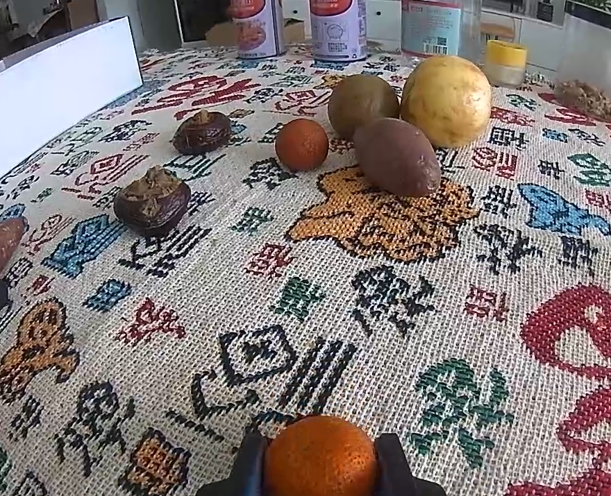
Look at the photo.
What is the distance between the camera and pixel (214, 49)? roughly 622 millimetres
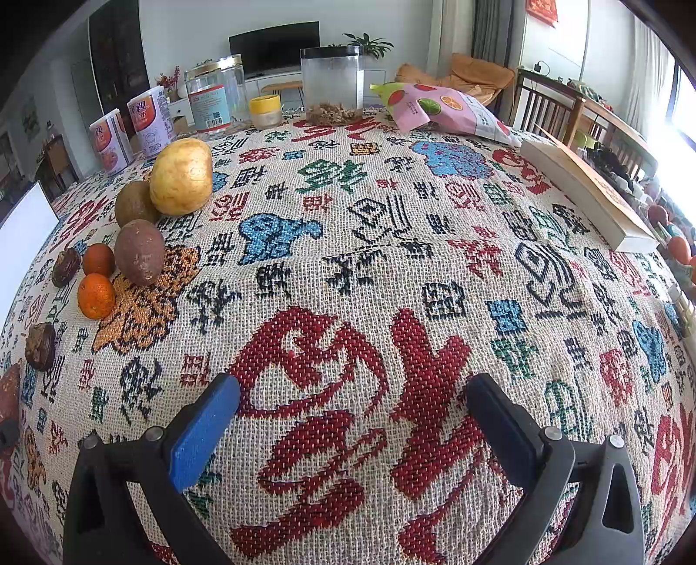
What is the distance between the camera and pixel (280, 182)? roughly 206 millimetres
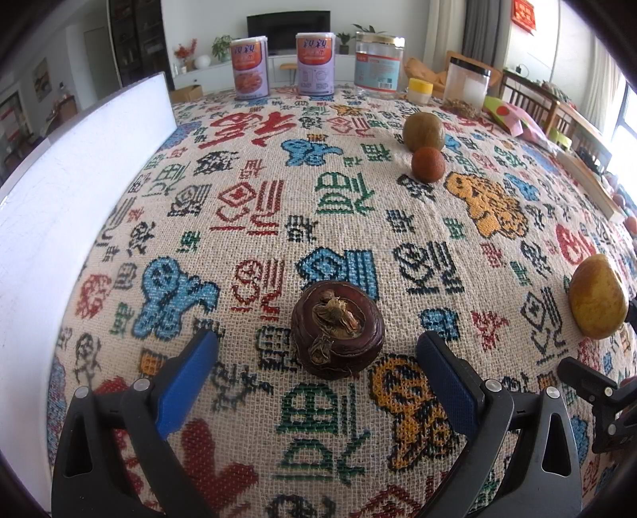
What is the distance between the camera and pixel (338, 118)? roughly 277 millimetres
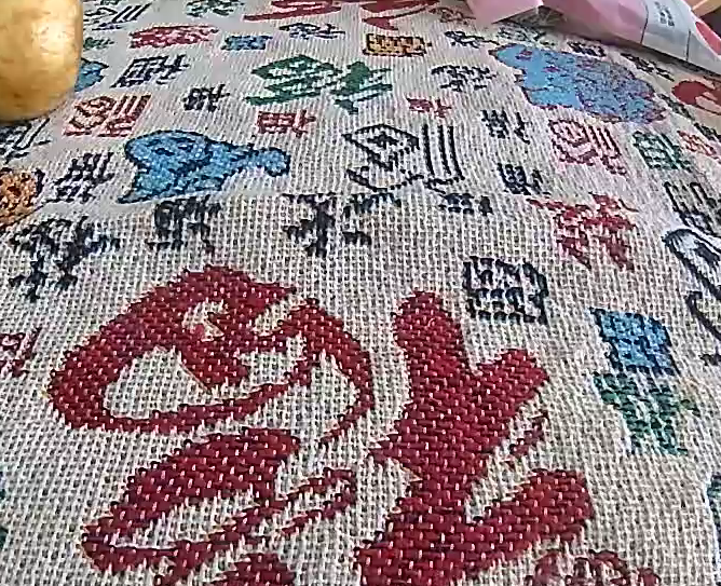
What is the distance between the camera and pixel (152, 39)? roughly 328 millimetres
